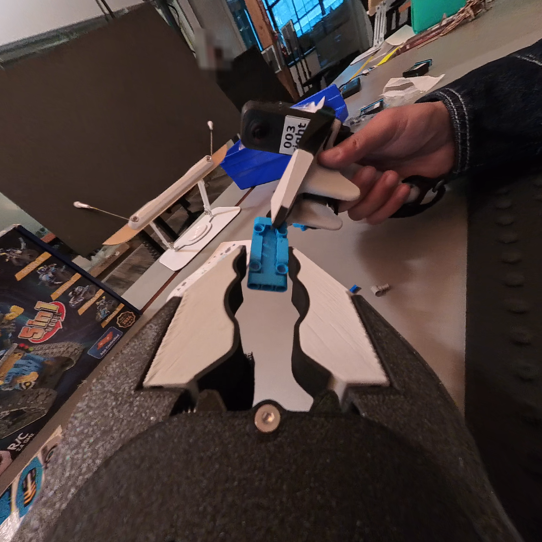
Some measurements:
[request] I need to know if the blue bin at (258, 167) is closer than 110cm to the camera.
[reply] Yes.
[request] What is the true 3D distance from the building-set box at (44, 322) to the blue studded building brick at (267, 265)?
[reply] 39.4cm.
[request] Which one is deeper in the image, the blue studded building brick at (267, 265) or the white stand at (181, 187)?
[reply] The white stand.
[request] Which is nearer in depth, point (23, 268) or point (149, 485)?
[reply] Point (149, 485).
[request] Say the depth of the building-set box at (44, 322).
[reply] 33.5cm.
